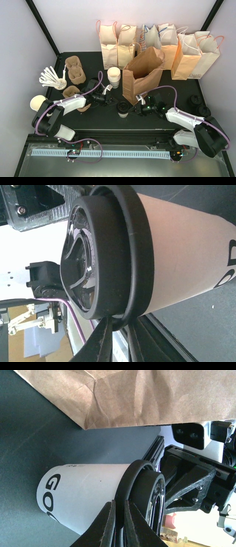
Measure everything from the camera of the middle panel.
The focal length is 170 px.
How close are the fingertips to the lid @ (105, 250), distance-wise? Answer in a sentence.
From the end effector fingertips to the lid @ (105, 250) it is 0.050 meters.
